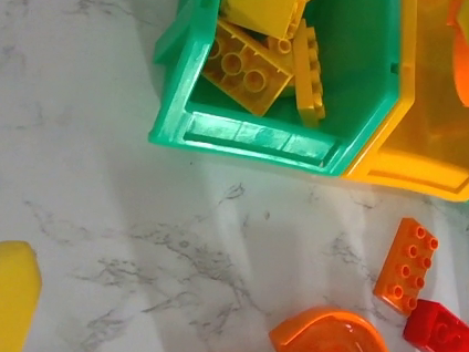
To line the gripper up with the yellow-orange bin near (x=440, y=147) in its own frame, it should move 145 millimetres right and 106 millimetres down.
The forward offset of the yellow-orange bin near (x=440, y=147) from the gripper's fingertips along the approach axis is 226 millimetres.
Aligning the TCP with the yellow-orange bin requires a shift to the right.
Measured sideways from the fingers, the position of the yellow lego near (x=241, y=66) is 9 millimetres left.
